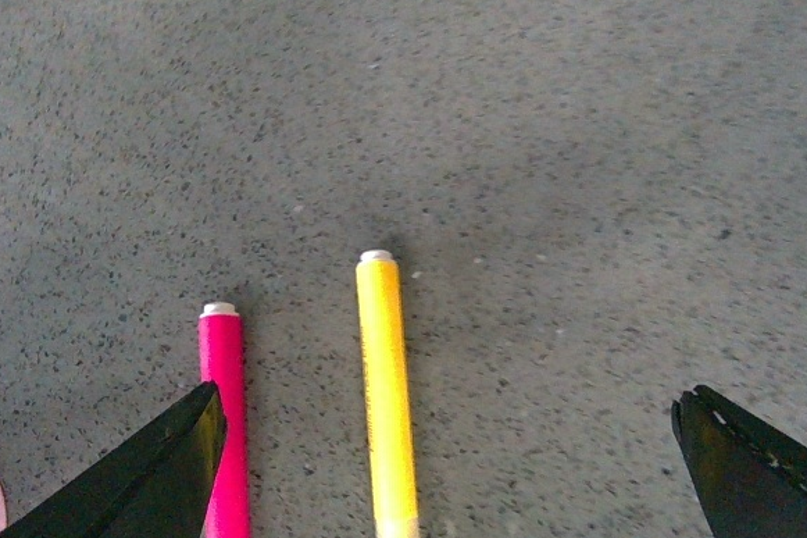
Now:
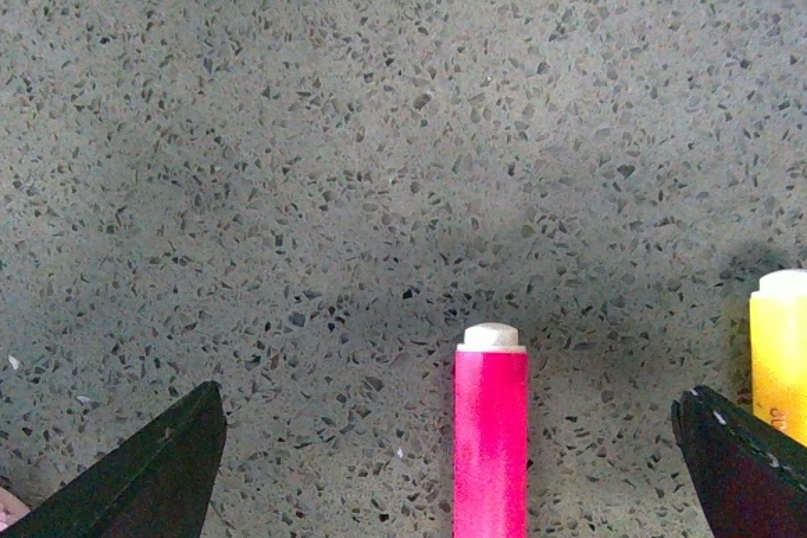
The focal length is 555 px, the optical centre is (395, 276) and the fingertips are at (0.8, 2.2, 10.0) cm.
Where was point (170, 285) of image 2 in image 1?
[52, 309]
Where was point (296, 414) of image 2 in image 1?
[124, 372]
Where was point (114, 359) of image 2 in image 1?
[22, 355]
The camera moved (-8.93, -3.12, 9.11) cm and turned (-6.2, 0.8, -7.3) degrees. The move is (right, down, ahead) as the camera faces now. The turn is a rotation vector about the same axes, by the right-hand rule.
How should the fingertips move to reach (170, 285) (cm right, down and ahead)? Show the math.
Match in image 1: (52, 309)
Lens distortion: small
Without the rotation = (52, 309) rotated by (6.2, -0.8, 7.3) degrees = (42, 204)
Parallax in x = 42 - 170 = -128 px
Pixels from centre = 42 - 395 = -353 px
Depth = (focal length * move right - pixels from centre * move ahead) / parallax = (555 * (-8.93) - (-353) * 9.11) / (-128) = (-4956.15 - (-3215.83)) / (-128) = -1740.32 / (-128) = 13.6 cm
Right of the camera = (x - centre x) * depth / focal length = (170 - 395) * 13.6 / 555 = -5.5 cm
Down from the camera = (y - centre y) * depth / focal length = (285 - 276) * 13.6 / 555 = 0.2 cm
Offset = (right, down, depth) - fingertips = (-5.5, 0.2, 13.6) - (0.8, 2.2, 10.0) = (-6.3, -2.0, 3.6) cm
Between the fingers? no
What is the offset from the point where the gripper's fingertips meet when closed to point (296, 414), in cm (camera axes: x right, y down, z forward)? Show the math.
Match in image 1: (124, 372)
Lens distortion: small
Without the rotation = (124, 372) rotated by (6.2, -0.8, 7.3) degrees = (111, 276)
Parallax in x = 111 - 296 = -185 px
Pixels from centre = 111 - 395 = -284 px
Depth = (focal length * move right - pixels from centre * move ahead) / parallax = (555 * (-8.93) - (-284) * 9.11) / (-185) = (-4956.15 - (-2587.24)) / (-185) = -2368.91 / (-185) = 12.8 cm
Right of the camera = (x - centre x) * depth / focal length = (296 - 395) * 12.8 / 555 = -2.3 cm
Down from the camera = (y - centre y) * depth / focal length = (414 - 276) * 12.8 / 555 = 3.2 cm
Offset = (right, down, depth) - fingertips = (-2.3, 3.2, 12.8) - (0.8, 2.2, 10.0) = (-3.1, 1.0, 2.8) cm
Between the fingers? no
